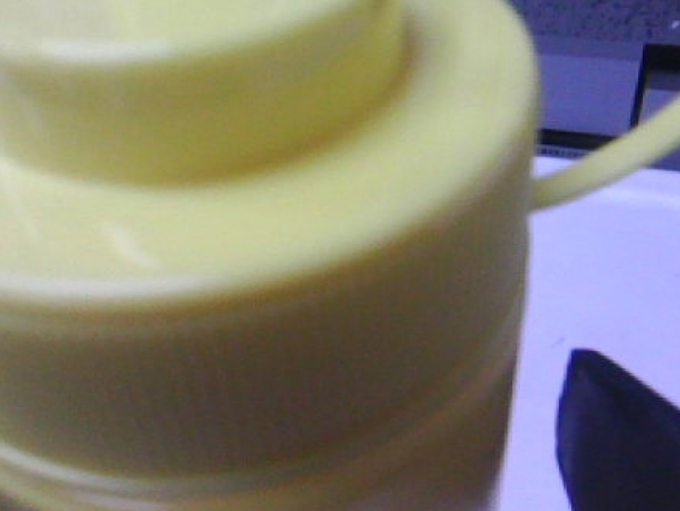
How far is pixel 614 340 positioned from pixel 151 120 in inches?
9.04

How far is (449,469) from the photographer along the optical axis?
75mm

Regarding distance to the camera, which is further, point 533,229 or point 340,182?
point 533,229

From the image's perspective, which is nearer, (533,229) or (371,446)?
(371,446)

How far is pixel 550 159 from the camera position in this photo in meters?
0.330

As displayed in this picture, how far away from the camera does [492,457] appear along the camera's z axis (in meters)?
0.103

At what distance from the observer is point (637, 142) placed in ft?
0.315

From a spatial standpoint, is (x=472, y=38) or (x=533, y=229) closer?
(x=472, y=38)

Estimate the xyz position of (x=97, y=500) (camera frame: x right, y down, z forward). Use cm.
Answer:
(-2.0, 2.0, 6.3)

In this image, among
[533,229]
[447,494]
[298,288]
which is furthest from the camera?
[533,229]

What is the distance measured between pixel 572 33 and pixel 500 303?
0.240m

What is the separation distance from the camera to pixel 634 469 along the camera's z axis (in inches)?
3.76

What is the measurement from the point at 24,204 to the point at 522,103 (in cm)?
3.7

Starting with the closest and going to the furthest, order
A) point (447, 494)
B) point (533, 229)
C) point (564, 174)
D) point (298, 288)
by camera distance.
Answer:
1. point (298, 288)
2. point (447, 494)
3. point (564, 174)
4. point (533, 229)

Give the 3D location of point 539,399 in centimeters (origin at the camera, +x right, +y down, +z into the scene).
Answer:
(6.0, 4.3, 23.9)

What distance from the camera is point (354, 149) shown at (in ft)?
0.180

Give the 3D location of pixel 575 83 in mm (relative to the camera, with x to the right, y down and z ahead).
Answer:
(97, -71, 317)

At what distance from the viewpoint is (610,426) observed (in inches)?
3.95

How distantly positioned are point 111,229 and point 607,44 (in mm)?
288

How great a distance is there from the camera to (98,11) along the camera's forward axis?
0.169ft

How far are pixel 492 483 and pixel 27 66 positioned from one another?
0.092 meters

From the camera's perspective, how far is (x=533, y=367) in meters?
0.248

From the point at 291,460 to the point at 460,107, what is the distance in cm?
3.0
